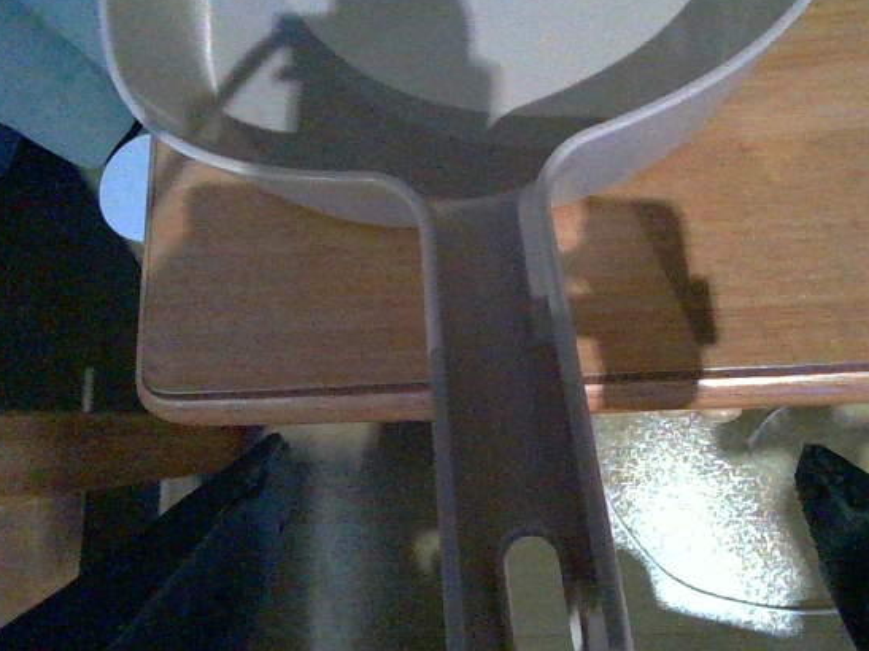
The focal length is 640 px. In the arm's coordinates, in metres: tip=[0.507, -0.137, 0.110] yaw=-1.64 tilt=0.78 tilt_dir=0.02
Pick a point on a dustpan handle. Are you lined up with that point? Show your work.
Dustpan handle: pixel (491, 418)
Where the gripper would land if lowered vertically: (540, 468)
Gap right in the picture ≈ -0.010 m
Gap up in the picture ≈ 0.010 m
Picture right, in the arm's axes = (cos(yaw), sin(yaw)) = (cos(-1.64), sin(-1.64)) = (-0.069, -0.998)
Picture up, in the arm's axes = (-sin(yaw), cos(yaw)) = (0.998, -0.069)
Move = gap right · picture right + gap up · picture up = -0.010 · (-0.069, -0.998) + 0.010 · (0.998, -0.069) = (0.011, 0.009) m
New position = tip + move = (0.507, -0.137) + (0.011, 0.009) = (0.518, -0.128) m
Distance to move = √(0.011² + 0.009²) = 0.014 m
Lined up (within 0.02 m)? 0.014 < 0.02, so yes
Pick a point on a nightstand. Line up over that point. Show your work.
Nightstand: pixel (806, 258)
Where the gripper would land if lowered vertically: (540, 468)
Gap right in the picture ≈ 0.084 m
Gap up in the picture ≈ 0.068 m
Picture right, in the arm's axes = (cos(yaw), sin(yaw)) = (cos(-1.64), sin(-1.64)) = (-0.069, -0.998)
Picture up, in the arm's axes = (-sin(yaw), cos(yaw)) = (0.998, -0.069)
Move = gap right · picture right + gap up · picture up = 0.084 · (-0.069, -0.998) + 0.068 · (0.998, -0.069) = (0.062, -0.089) m
New position = tip + move = (0.507, -0.137) + (0.062, -0.089) = (0.569, -0.226) m
Distance to move = √(0.062² + (-0.089)²) = 0.108 m
Already lined up (within 0.02 m)? 0.108 ≥ 0.02, so no
